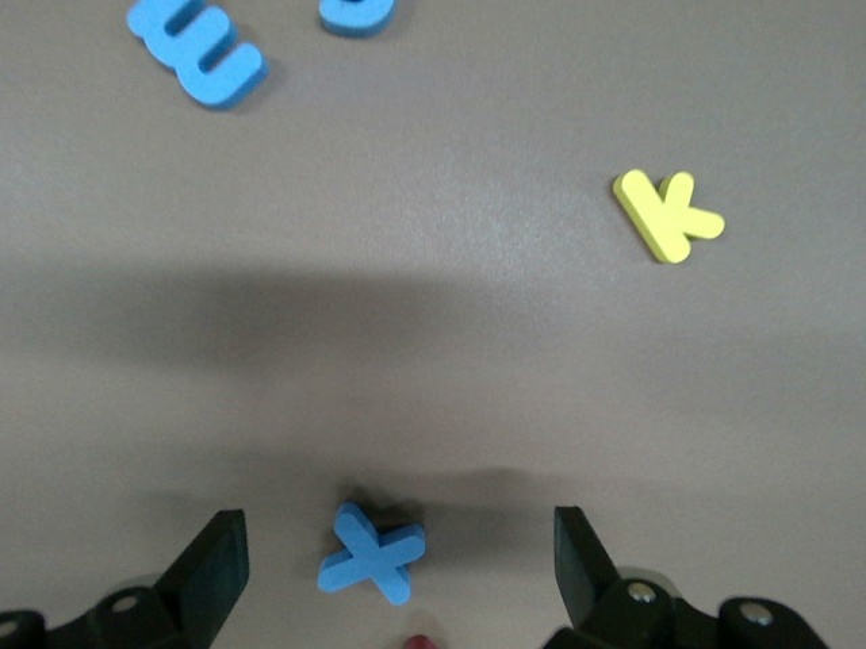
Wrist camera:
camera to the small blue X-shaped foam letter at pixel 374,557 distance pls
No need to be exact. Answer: Estimated at 7 inches.
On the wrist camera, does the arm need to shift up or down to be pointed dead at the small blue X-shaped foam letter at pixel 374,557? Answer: The answer is down.
